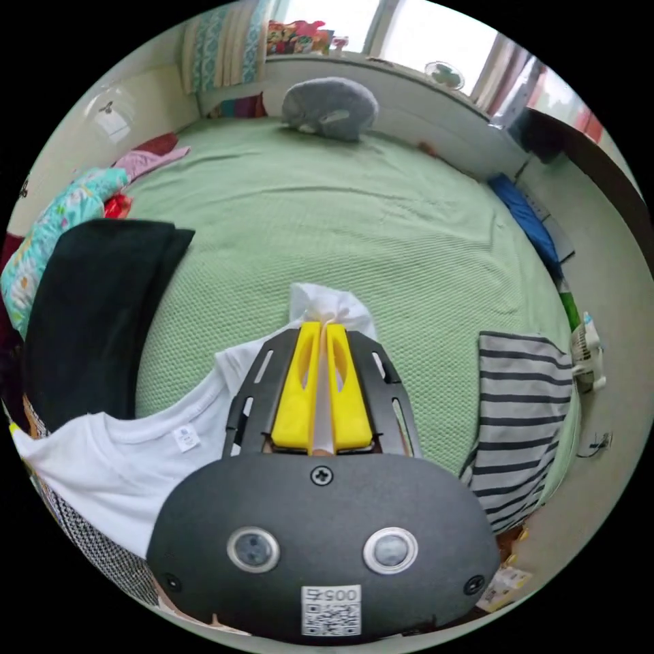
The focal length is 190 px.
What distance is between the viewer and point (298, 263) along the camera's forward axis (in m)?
0.267

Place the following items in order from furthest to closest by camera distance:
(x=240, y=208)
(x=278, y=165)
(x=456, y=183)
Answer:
1. (x=456, y=183)
2. (x=278, y=165)
3. (x=240, y=208)

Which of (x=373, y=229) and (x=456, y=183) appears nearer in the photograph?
(x=373, y=229)

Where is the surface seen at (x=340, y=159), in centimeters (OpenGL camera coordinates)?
(3.4, 58.3, -49.3)

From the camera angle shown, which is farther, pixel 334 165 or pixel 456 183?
pixel 456 183

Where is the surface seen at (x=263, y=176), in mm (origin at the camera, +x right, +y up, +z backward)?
(-169, 392, -373)

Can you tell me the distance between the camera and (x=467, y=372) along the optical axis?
231mm

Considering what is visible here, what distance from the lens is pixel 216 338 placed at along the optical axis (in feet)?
0.712

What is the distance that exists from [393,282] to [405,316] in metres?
0.060

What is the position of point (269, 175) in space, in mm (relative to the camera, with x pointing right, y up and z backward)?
(-156, 395, -377)

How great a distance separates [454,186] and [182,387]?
1063 millimetres

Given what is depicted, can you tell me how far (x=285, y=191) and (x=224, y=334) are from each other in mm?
343

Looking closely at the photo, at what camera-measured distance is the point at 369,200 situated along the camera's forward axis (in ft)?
1.268

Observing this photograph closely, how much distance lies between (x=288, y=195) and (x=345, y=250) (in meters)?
0.206

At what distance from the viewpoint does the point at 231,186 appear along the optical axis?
34.4cm

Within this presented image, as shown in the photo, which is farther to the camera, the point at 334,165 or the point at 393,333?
the point at 334,165

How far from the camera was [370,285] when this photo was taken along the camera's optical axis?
0.901 ft

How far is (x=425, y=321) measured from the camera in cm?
25.6

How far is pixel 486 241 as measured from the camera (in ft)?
1.381

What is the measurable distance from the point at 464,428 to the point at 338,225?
0.389 m

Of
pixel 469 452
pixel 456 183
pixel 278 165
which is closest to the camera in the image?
pixel 469 452

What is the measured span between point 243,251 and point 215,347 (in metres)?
0.150

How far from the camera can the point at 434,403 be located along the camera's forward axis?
0.216 metres
